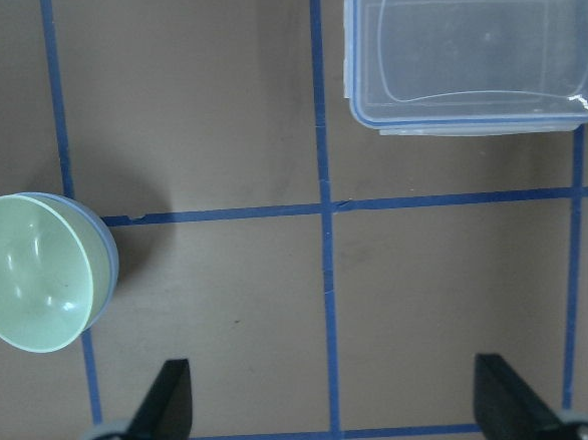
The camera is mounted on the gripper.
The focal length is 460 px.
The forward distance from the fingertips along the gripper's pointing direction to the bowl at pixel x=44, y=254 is 295 millimeters.
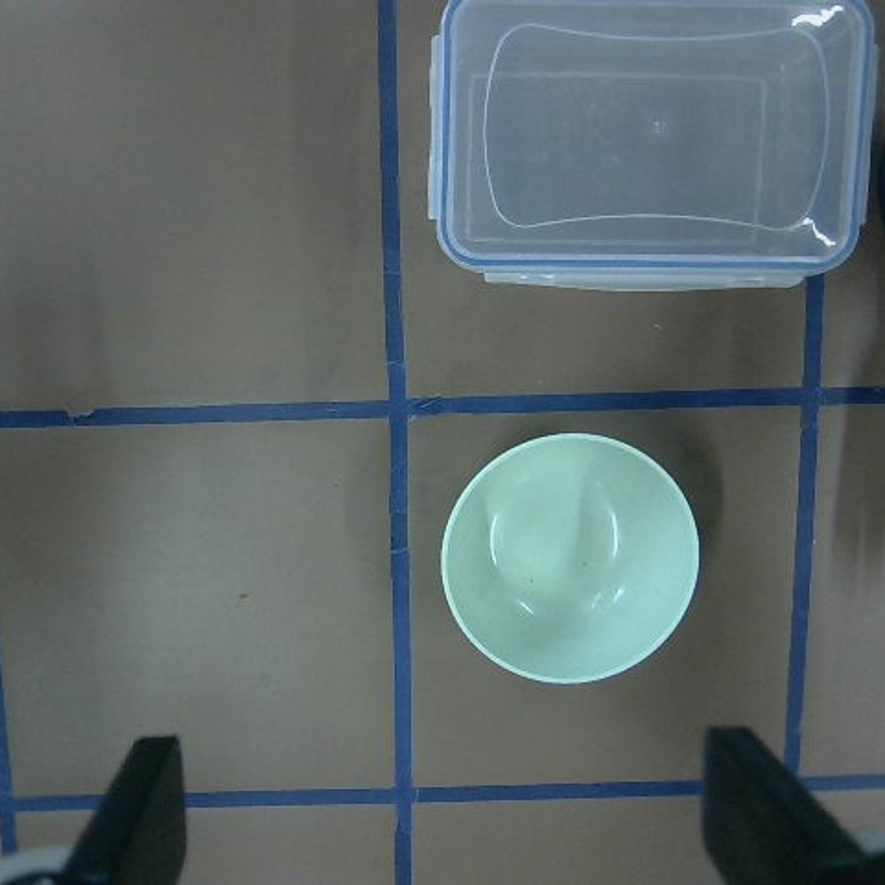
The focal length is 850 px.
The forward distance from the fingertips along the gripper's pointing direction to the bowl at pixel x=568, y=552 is 338 millimeters.
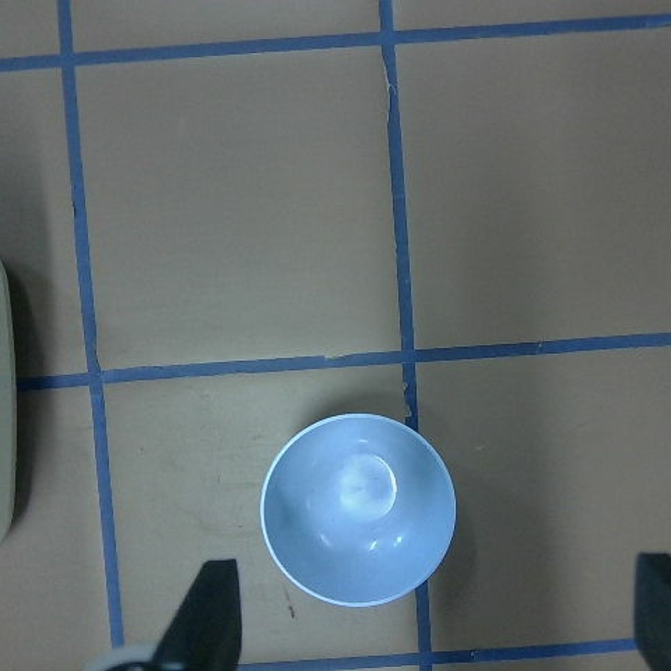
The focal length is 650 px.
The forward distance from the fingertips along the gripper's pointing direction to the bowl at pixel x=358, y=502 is 337 millimeters.
